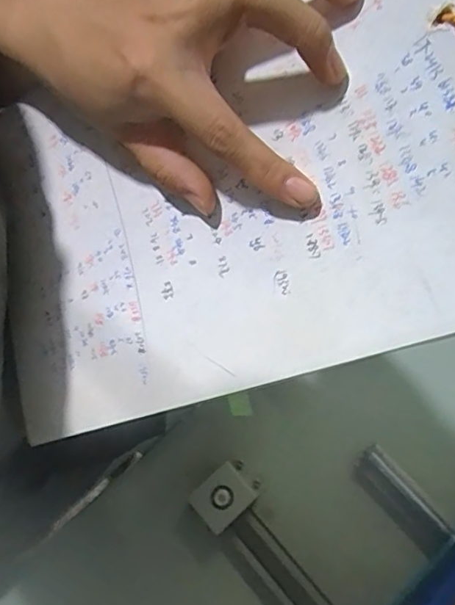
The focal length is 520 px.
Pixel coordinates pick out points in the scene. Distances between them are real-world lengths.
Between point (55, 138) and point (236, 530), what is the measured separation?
1.772 ft

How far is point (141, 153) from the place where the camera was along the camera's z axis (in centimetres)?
25.0

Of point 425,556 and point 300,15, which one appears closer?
point 300,15

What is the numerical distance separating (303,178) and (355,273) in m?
0.05

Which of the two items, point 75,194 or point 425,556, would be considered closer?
point 75,194

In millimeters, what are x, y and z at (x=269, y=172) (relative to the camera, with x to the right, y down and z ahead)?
(18, -54, 217)

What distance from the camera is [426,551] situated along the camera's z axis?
2.078ft

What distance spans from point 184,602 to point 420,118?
66.3cm

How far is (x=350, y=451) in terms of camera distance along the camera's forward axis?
2.263ft

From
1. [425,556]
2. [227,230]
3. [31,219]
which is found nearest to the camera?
[227,230]

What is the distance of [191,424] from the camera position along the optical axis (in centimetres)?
72.7

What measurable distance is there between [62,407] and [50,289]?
6.9 centimetres

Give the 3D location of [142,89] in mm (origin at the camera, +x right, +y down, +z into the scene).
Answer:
(-35, -89, 222)

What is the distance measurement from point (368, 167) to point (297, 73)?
0.05m

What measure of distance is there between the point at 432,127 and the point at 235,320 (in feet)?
0.38

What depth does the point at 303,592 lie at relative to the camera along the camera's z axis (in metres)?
0.64

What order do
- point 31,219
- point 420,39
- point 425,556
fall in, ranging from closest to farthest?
point 420,39
point 31,219
point 425,556

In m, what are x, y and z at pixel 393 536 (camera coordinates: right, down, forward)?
(0.212, 0.298, 0.652)

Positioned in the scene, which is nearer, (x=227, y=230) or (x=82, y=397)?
(x=227, y=230)

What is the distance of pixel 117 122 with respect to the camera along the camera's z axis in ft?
0.81

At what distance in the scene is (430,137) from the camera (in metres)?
0.19

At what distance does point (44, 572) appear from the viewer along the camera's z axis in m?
0.68

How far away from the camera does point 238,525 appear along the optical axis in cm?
67.3
